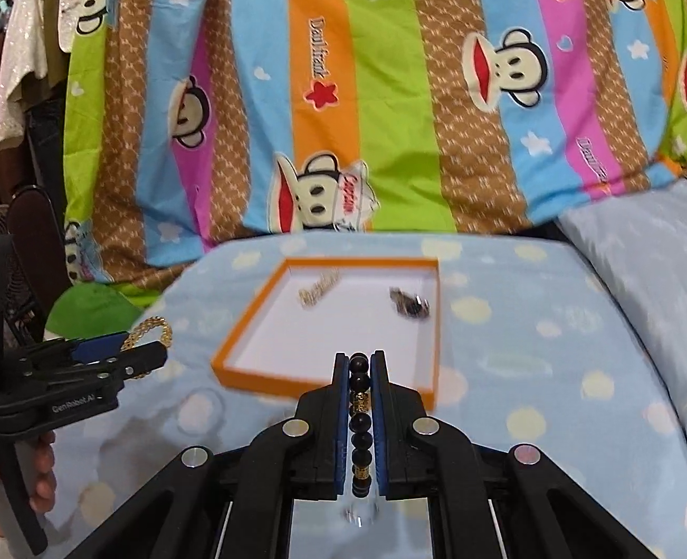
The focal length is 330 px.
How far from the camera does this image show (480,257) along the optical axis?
43.9cm

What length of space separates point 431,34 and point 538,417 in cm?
69.3

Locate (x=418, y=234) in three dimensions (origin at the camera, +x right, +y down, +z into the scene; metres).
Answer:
(0.122, -0.074, 0.521)

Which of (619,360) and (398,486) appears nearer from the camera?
(398,486)

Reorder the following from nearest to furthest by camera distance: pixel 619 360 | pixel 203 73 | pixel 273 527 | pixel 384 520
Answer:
pixel 273 527 < pixel 384 520 < pixel 619 360 < pixel 203 73

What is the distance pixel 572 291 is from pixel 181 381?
18.90 inches

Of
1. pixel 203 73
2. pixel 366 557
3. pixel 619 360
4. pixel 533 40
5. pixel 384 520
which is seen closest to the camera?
pixel 366 557

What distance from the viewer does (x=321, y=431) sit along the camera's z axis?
0.08m

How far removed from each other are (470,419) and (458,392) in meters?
0.03

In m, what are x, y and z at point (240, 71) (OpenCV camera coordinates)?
(-0.226, -0.444, 0.575)

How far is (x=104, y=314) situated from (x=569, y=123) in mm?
1027

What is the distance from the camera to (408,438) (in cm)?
7.1

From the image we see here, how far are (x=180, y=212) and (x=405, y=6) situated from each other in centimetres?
67.9

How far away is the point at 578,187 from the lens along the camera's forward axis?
1.541ft

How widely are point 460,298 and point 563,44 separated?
63.3cm

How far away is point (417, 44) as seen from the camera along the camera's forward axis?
53.4cm

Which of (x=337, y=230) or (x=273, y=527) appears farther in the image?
(x=337, y=230)

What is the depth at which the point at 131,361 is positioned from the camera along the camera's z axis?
0.17 m

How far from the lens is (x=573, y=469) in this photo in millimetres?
171

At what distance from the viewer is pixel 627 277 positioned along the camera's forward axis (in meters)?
0.29

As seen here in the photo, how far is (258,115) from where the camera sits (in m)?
0.59

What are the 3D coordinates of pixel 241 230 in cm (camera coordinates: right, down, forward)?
(-21.4, -10.3, 65.7)

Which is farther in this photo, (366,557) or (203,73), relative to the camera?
(203,73)
